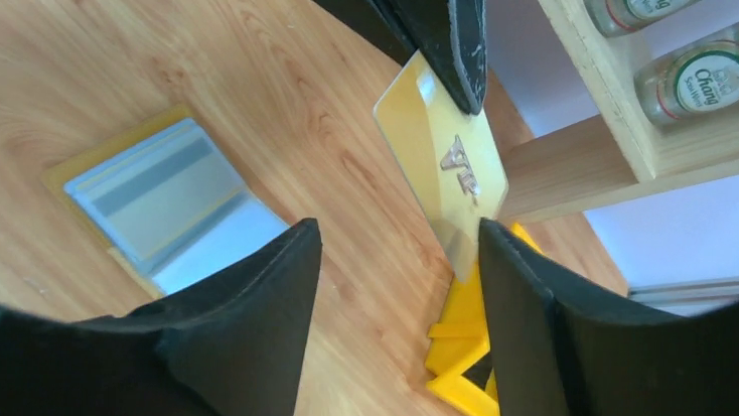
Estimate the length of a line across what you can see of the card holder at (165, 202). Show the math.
Physical span: about 9.6 cm
Edge pixels: (112, 245), (222, 152)
Span in pixels = sqrt((222 - 112)^2 + (245 - 152)^2) = 144 px
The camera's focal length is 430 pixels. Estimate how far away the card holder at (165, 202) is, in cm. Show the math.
Depth = focal length * physical span / span in pixels = 430 * 9.6 / 144 = 28.7 cm
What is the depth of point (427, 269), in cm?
45.7
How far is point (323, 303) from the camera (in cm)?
36.3
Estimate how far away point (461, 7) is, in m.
0.133
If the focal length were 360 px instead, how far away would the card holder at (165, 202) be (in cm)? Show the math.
Depth = focal length * physical span / span in pixels = 360 * 9.6 / 144 = 24.0 cm
